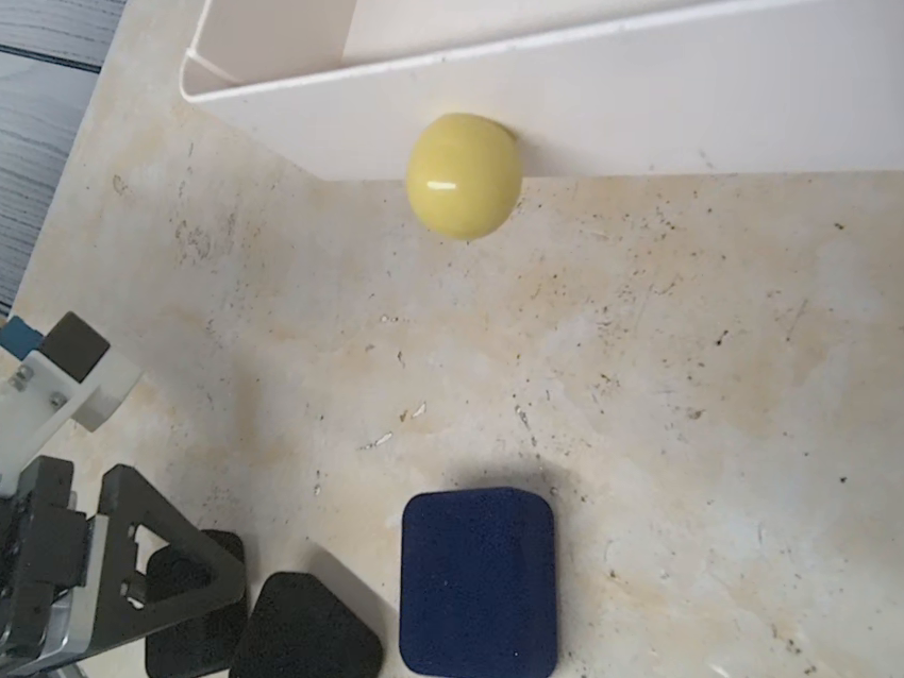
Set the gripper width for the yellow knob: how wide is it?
27 mm.
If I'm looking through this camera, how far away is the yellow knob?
165 mm.
